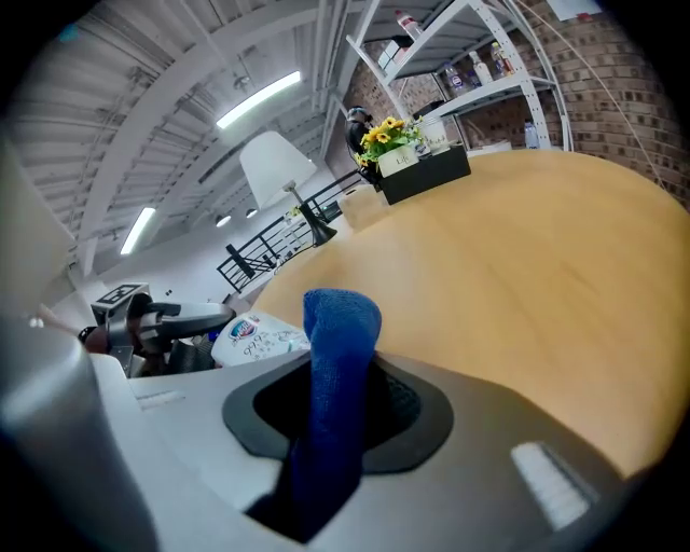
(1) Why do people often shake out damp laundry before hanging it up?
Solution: It loosens creases and helps the laundry dry more evenly.
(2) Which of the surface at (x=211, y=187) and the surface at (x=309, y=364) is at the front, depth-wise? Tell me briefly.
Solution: It looks like the surface at (x=309, y=364) is nearer.
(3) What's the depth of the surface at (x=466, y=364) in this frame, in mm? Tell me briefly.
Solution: It's roughly 86 mm from the lens.
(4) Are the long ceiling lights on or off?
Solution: On
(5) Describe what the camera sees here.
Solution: A gripper is holding a blue cloth beside a light wooden table in a large room with a white ceiling and strip lights. On and around the table are a white-shaded lamp, yellow flowers and a black box. Behind them are metal shelves with bottles and a brick wall.
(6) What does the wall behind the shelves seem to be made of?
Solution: Brick
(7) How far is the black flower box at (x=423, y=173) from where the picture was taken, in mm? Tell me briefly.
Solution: 371 mm or so.
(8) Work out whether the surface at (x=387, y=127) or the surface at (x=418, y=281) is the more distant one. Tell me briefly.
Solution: The surface at (x=387, y=127) lies farther out.
